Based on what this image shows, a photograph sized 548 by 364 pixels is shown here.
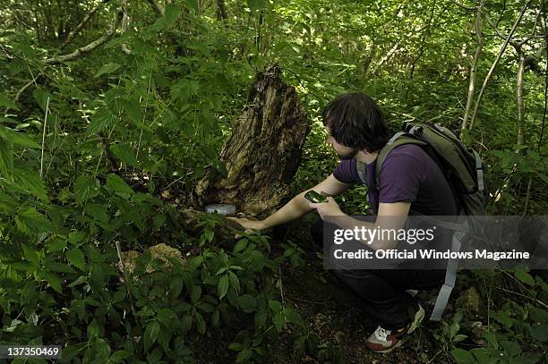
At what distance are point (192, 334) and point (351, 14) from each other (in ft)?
17.7

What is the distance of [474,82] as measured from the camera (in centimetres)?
421

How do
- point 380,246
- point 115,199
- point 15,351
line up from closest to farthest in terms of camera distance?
point 15,351 → point 115,199 → point 380,246

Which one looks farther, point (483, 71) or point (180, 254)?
point (483, 71)

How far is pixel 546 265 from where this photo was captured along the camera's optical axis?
143 inches

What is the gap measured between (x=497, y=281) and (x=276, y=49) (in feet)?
8.18

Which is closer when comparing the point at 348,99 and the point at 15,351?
the point at 15,351

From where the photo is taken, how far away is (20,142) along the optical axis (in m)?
1.26

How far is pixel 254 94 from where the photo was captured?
135 inches

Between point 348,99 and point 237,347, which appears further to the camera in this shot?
point 348,99

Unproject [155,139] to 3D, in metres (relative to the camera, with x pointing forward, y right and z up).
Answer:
(3.56, -0.97, 0.35)

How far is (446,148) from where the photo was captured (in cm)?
259

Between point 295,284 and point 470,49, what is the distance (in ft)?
16.6

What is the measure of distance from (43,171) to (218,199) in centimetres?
121

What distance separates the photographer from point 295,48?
4277mm

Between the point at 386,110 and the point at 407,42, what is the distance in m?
2.21

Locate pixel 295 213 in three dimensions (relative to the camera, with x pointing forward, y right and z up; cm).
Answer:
(304, 15, -22)

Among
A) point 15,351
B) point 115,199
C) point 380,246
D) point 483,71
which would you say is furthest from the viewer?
point 483,71

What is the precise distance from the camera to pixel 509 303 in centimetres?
318

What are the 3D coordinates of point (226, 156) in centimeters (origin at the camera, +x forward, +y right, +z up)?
(339, -37, 20)

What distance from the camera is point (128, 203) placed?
227cm

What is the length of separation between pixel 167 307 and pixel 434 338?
1952 mm

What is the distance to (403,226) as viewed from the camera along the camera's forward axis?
8.73 feet
